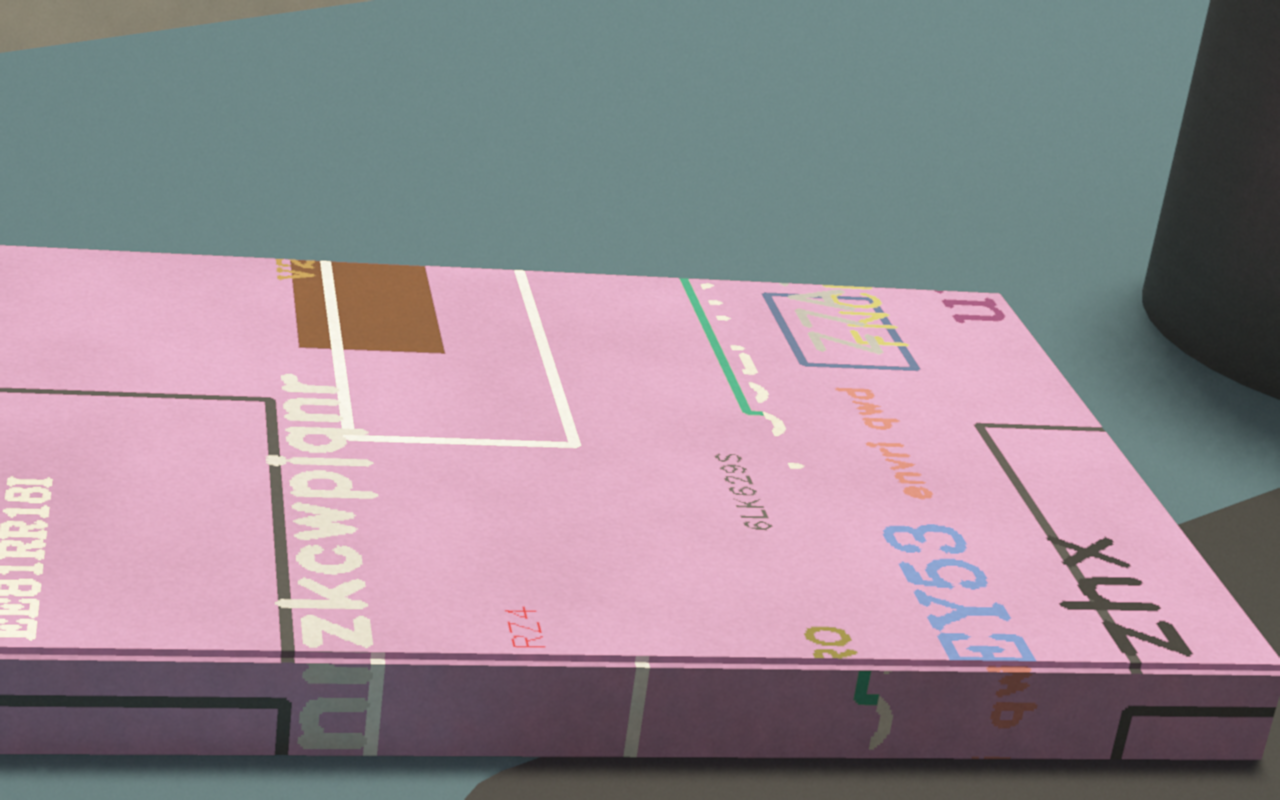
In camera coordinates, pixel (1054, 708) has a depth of 0.290 metres.
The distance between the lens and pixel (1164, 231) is 0.430 metres.
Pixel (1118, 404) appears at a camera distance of 0.397 metres.
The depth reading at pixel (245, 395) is 0.327 metres.
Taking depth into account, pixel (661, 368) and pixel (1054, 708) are 0.090 metres apart.
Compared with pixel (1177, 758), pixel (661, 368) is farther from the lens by 0.056 metres.
